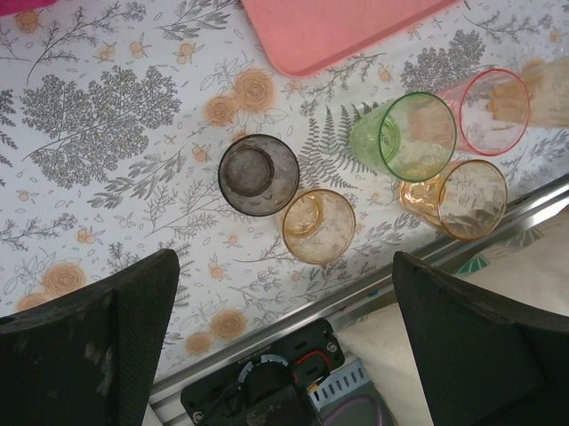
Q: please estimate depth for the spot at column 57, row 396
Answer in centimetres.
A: 6.7
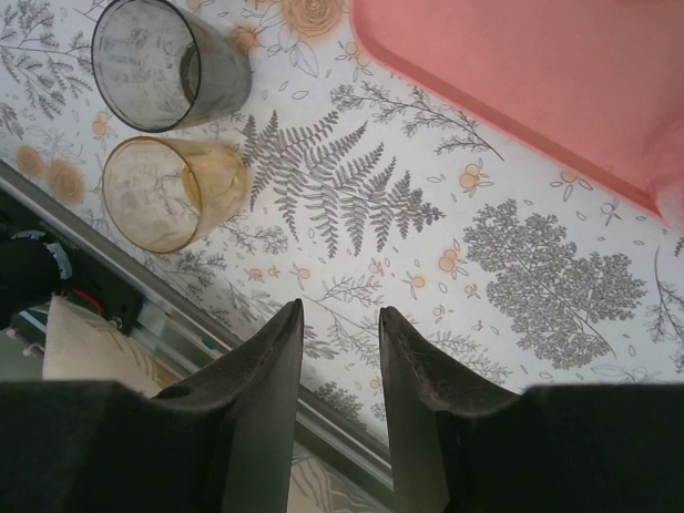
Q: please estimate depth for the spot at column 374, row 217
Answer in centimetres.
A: 31.3
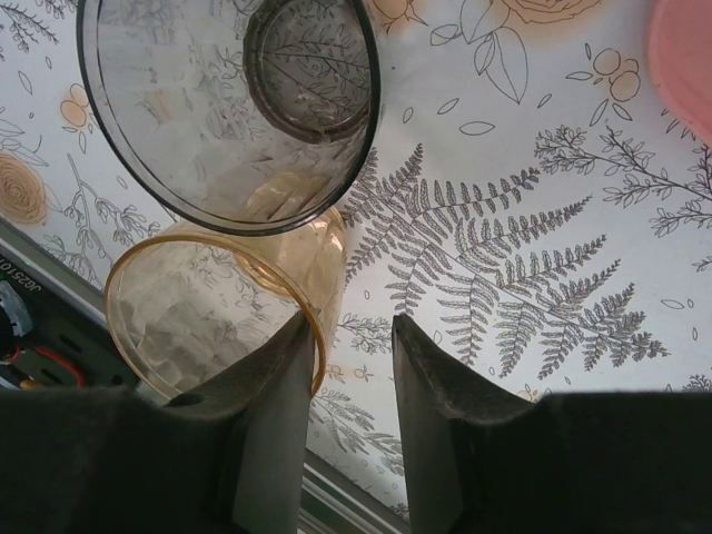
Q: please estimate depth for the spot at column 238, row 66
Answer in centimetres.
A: 17.3
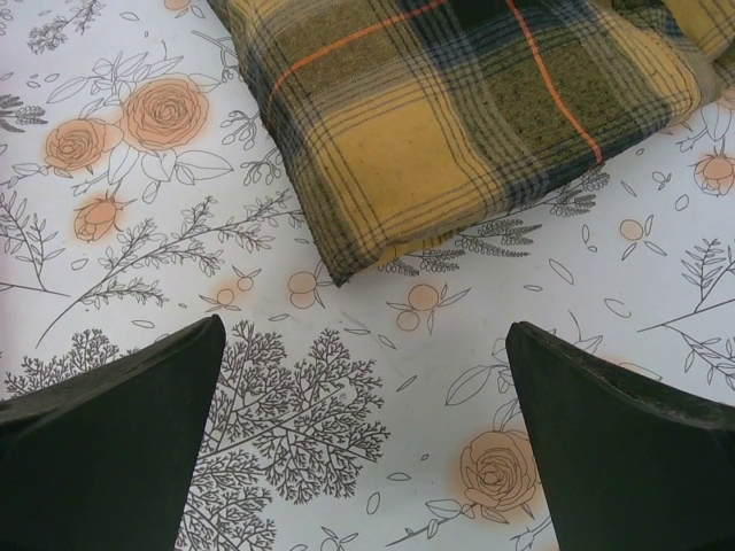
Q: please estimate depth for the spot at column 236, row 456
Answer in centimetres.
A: 16.0
